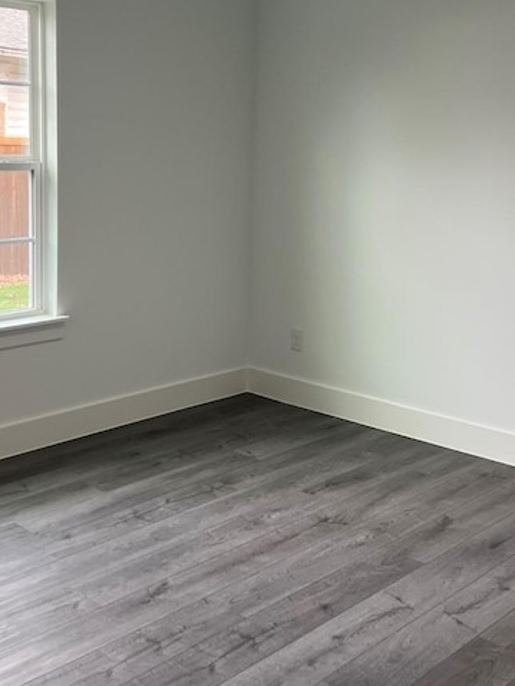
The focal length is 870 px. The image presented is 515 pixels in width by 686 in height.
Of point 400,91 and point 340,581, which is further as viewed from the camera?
point 400,91

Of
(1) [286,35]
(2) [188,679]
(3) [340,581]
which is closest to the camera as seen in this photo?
(2) [188,679]

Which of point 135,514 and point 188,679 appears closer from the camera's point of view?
point 188,679

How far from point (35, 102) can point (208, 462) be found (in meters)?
1.87

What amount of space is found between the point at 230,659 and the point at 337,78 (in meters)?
3.05

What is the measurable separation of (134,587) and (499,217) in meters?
2.34

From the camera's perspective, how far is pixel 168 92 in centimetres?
444

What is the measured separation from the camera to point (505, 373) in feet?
13.7

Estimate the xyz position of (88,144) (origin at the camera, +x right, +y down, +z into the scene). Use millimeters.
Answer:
(-822, -963, 4109)

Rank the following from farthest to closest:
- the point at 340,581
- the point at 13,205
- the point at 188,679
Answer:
the point at 13,205, the point at 340,581, the point at 188,679

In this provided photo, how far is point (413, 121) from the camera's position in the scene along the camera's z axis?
169 inches

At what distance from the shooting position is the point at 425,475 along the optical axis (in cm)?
404

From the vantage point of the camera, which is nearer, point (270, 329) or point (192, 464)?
point (192, 464)

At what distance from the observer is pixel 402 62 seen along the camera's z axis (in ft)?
14.0

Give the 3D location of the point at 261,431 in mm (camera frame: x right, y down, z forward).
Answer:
(18, 444, 4571)

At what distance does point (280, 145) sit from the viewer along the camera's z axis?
4.88 metres

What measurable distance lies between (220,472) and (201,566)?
862 mm

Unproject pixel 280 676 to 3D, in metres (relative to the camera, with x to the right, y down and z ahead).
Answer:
(0.06, 0.91, 2.55)

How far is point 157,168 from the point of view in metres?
4.48

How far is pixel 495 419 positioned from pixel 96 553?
204 cm

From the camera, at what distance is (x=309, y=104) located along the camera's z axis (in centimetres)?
469

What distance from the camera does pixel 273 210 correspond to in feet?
16.4

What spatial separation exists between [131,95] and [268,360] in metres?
1.77
